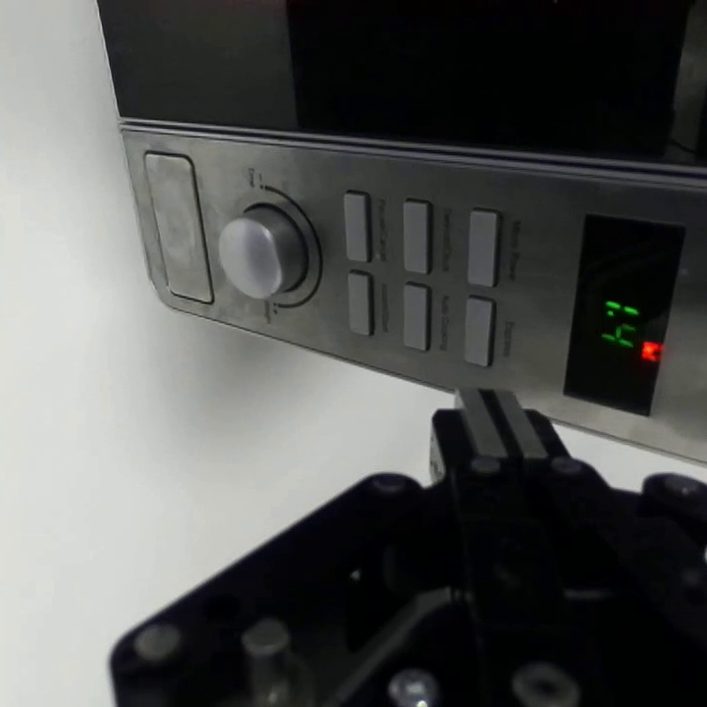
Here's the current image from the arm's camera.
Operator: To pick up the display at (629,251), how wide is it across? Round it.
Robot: about 0.02 meters
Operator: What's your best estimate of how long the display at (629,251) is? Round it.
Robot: about 0.05 meters
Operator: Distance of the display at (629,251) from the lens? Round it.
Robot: about 0.17 meters
